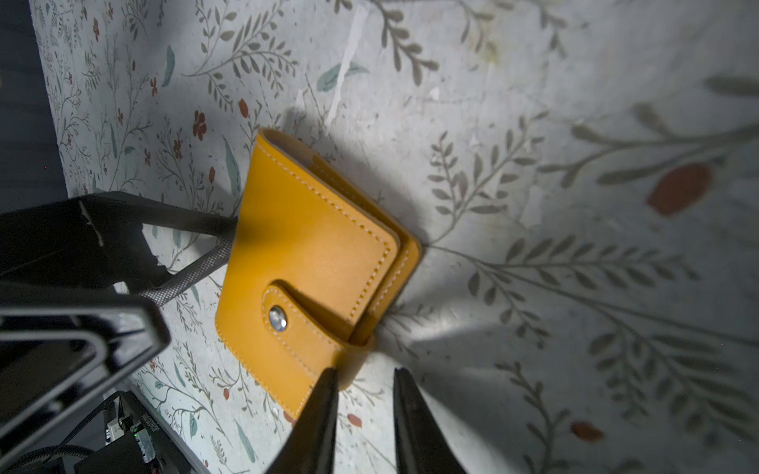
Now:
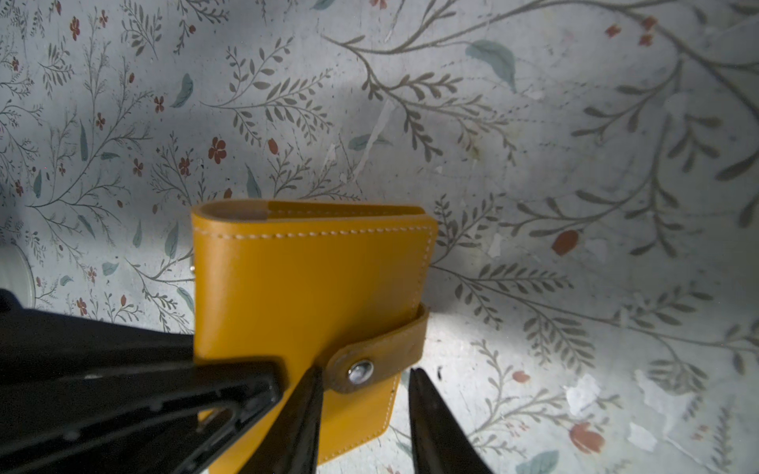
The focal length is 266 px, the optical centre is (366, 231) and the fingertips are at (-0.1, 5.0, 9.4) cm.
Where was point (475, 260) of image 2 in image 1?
[498, 234]
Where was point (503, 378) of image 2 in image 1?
[553, 428]
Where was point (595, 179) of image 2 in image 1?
[755, 43]
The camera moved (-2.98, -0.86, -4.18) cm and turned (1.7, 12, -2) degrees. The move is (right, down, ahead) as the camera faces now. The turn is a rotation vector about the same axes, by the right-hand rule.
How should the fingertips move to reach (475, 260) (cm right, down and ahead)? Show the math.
Match in image 1: (498, 234)
Lens distortion: small
Corrected for the turn = (498, 234) rotated by (-1.7, -12, 2) degrees = (434, 245)
Shift in x = 434 - 475 = -41 px
Pixels from centre = 434 - 366 = 68 px
Depth = (focal length × move right - pixels from centre × move ahead) / shift = (266 × (-2.98) - 68 × (-4.18)) / (-41) = (-792.68 - (-284.24)) / (-41) = -508.44 / (-41) = 12.4 cm
Right of the camera = (x - centre x) × depth / focal length = (475 - 366) × 12.4 / 266 = 5.1 cm
Down from the camera = (y - centre y) × depth / focal length = (260 - 231) × 12.4 / 266 = 1.4 cm
From the fingertips = (right, down, depth) - fingertips = (5.1, 1.4, 12.4) - (-0.1, 5.0, 9.4) = (5.2, -3.6, 3.0) cm
Would closing now pinch that exact spot? no
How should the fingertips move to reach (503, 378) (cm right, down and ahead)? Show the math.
Match in image 1: (553, 428)
Lens distortion: small
Corrected for the turn = (553, 428) rotated by (-1.7, -12, 2) degrees = (476, 423)
Shift in y = 423 - 378 = 45 px
Pixels from centre = 423 - 231 = 192 px
Depth = (focal length × move down - pixels from centre × move ahead) / shift = (266 × (-0.86) - 192 × (-4.18)) / 45 = (-228.76 - (-802.56)) / 45 = 573.8 / 45 = 12.8 cm
Right of the camera ≈ 6.6 cm
Down from the camera ≈ 6.6 cm
From the fingertips = (right, down, depth) - fingertips = (6.6, 6.6, 12.8) - (-0.1, 5.0, 9.4) = (6.7, 1.6, 3.4) cm
Would closing now pinch that exact spot? no
